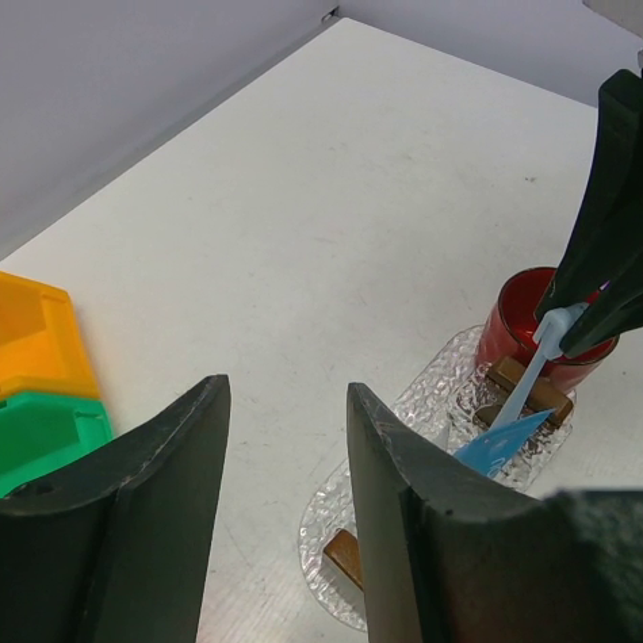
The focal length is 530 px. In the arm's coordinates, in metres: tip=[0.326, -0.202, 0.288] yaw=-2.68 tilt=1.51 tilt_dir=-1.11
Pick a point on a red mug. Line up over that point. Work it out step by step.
Red mug: at (493, 345)
Where the gripper would land: (298, 585)
Offset right in the picture ≈ 0.147 m
Offset up in the picture ≈ 0.159 m
Picture right, in the arm's axes = (cos(yaw), sin(yaw)) = (cos(-2.68), sin(-2.68)) = (-0.895, -0.445)
Picture up, in the arm's axes = (-sin(yaw), cos(yaw)) = (0.445, -0.895)
Move = offset right × picture right + offset up × picture up = 0.147 × (-0.895, -0.445) + 0.159 × (0.445, -0.895) = (-0.061, -0.208) m
Goal = tip + move = (0.326, -0.202) + (-0.061, -0.208) = (0.265, -0.410) m
Length of the move = √((-0.061)² + (-0.208)²) = 0.217 m
Lined up already (within 0.02 m)? 0.217 ≥ 0.02, so no
